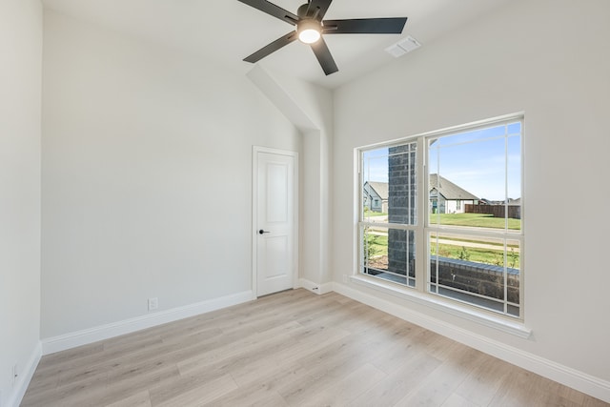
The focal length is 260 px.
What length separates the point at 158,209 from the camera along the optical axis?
9.76 ft

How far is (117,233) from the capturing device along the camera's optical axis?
108 inches

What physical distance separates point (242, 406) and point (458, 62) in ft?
11.6

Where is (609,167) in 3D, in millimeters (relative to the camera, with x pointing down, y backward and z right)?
(-253, -1850, 2128)

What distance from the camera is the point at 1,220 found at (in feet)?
5.29

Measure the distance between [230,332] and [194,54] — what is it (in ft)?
10.5

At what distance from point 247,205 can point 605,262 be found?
345 cm

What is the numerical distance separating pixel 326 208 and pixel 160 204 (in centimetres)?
223

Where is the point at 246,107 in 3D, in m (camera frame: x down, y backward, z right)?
(-1.31, -3.61, -0.80)

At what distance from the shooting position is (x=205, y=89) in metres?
3.28

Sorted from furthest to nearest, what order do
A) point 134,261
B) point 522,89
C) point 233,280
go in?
1. point 233,280
2. point 134,261
3. point 522,89

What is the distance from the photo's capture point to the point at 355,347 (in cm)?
254

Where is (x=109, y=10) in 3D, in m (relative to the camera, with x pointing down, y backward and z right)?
(-1.76, -2.43, -1.79)

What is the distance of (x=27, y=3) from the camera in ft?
6.61

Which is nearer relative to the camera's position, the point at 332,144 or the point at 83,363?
the point at 83,363

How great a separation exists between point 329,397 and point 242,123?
3.17 m

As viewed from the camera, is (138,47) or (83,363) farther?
(138,47)

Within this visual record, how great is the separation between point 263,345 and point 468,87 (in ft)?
10.5

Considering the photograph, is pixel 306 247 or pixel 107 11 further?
pixel 306 247

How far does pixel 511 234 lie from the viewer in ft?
7.90

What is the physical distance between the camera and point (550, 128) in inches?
82.7

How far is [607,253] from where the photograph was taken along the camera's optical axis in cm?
186

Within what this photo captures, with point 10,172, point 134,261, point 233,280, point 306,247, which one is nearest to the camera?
point 10,172
